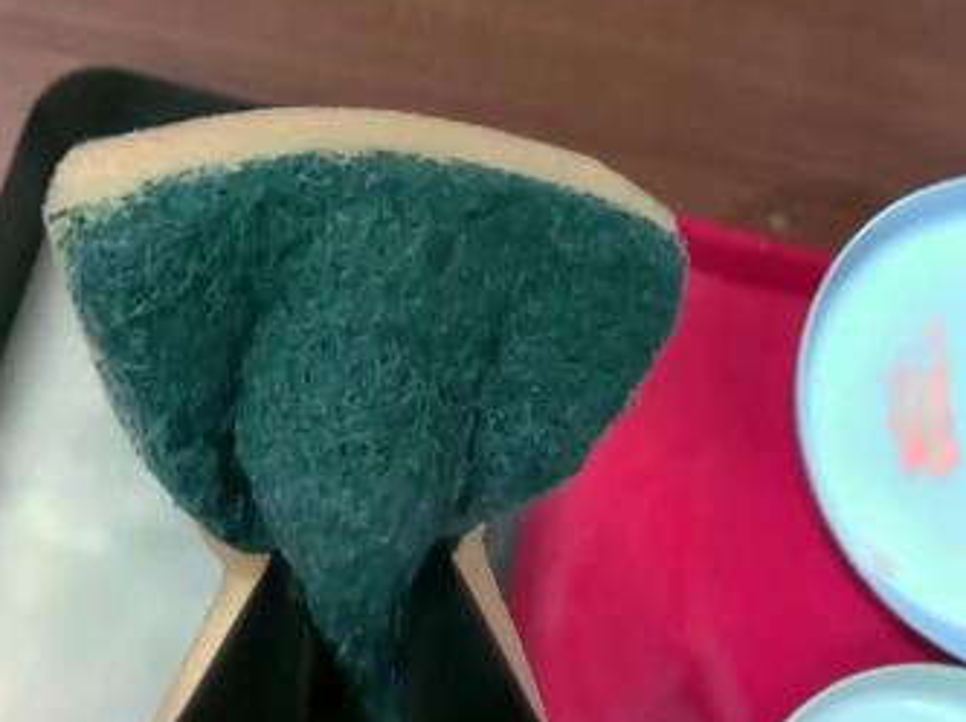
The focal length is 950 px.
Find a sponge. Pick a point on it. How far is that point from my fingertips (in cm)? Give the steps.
Where the fingertips would meet: pixel (357, 591), depth ≈ 9.5 cm
Sponge: pixel (375, 282), depth ≈ 7.6 cm
Ahead = object depth − fingertip depth = 7.6 − 9.5 = -1.9 cm
Right of the fingertips ≈ 0.2 cm
Down from the fingertips ≈ -3.2 cm
Total distance = √(ahead² + right² + down²) = √((-1.9)² + 0.2² + (-3.2)²) = 3.7 cm
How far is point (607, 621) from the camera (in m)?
0.33
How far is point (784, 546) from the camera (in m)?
0.34
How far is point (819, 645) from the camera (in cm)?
33.3
